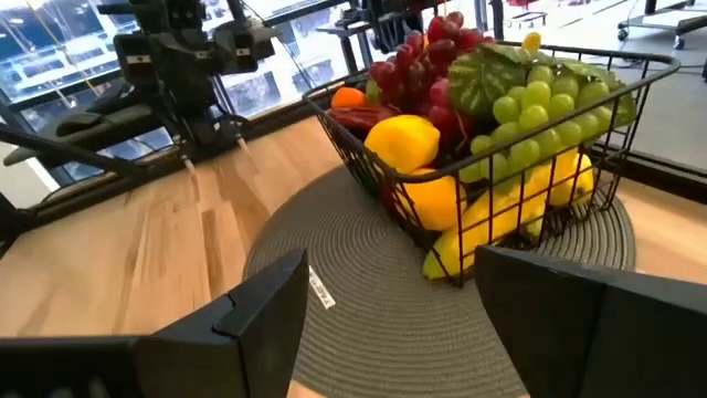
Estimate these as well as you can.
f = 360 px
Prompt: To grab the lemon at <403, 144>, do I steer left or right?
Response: right

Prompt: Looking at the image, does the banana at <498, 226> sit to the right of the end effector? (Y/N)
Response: Y

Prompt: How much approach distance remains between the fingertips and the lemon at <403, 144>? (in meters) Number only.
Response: 0.187

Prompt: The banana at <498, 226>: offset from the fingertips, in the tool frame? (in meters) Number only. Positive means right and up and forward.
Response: (0.096, -0.061, 0.157)

